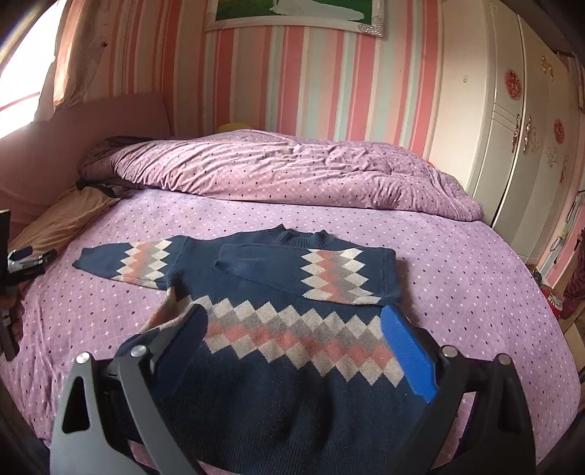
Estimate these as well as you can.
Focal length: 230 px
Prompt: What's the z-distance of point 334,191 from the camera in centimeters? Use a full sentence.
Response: The depth at point 334,191 is 79.2 cm.

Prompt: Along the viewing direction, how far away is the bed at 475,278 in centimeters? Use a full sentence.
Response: The range from the camera to the bed at 475,278 is 50.8 cm.

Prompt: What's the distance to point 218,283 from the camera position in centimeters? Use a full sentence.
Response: The camera's distance to point 218,283 comes out to 46.0 cm.

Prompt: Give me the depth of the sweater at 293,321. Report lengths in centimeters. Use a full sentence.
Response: The camera's distance to the sweater at 293,321 comes out to 39.2 cm.

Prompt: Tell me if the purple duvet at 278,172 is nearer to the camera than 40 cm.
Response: Nope.

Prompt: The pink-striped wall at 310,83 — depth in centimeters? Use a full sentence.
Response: The camera is separated from the pink-striped wall at 310,83 by 133.6 cm.

